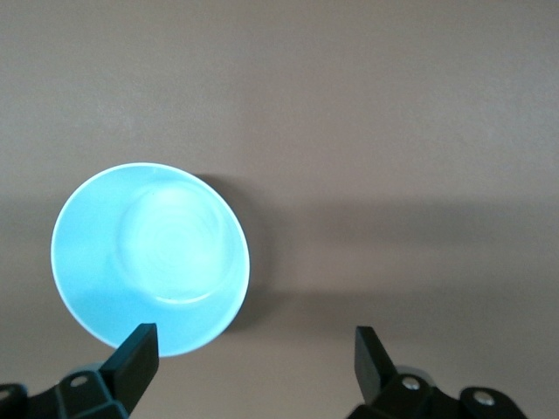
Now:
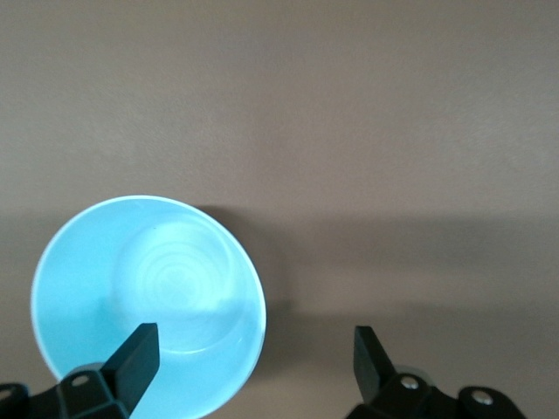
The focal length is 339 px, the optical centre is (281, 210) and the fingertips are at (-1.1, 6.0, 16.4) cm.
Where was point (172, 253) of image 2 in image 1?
[169, 216]
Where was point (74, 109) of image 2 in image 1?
[78, 87]
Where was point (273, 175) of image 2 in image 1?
[258, 148]
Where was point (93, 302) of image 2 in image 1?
[101, 260]
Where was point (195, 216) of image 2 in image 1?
[189, 182]
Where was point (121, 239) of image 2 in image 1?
[124, 203]
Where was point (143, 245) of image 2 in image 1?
[143, 209]
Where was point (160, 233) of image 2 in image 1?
[158, 197]
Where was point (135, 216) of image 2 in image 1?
[136, 181]
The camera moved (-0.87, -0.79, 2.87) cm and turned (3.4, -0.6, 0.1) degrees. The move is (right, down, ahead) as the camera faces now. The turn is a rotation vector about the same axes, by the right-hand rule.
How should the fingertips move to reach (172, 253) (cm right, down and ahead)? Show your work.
Match in image 1: (169, 216)
Lens distortion: small
Without the rotation = (169, 216) rotated by (-3.4, 0.6, -0.1) degrees = (173, 236)
Shift in y = 236 − 253 = -17 px
Pixels from centre = 236 − 210 = 26 px
Depth = (focal length × move down − pixels from centre × move ahead) / shift = (339 × (-0.79) − 26 × 2.87) / (-17) = (-267.81 − 74.62) / (-17) = -342.43 / (-17) = 20.1 cm
Right of the camera = (x − centre x) × depth / focal length = (172 − 281) × 20.1 / 339 = -6.5 cm
Down from the camera = (y − centre y) × depth / focal length = (253 − 210) × 20.1 / 339 = 2.5 cm
From the fingertips = (right, down, depth) − fingertips = (-6.5, 2.5, 20.1) − (-1.1, 6.0, 16.4) = (-5.4, -3.5, 3.7) cm
Between the fingers? no
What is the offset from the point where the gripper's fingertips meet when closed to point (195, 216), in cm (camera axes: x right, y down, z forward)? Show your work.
Match in image 1: (189, 182)
Lens distortion: small, but there's too little parallax to triangulate reliably
Depth ≈ 19.3 cm
Right of the camera = (x − centre x) × depth / focal length = (195 − 281) × 19.3 / 339 = -4.9 cm
Down from the camera = (y − centre y) × depth / focal length = (216 − 210) × 19.3 / 339 = 0.3 cm
From the fingertips = (right, down, depth) − fingertips = (-4.9, 0.3, 19.3) − (-1.1, 6.0, 16.4) = (-3.8, -5.7, 2.9) cm
Between the fingers? no
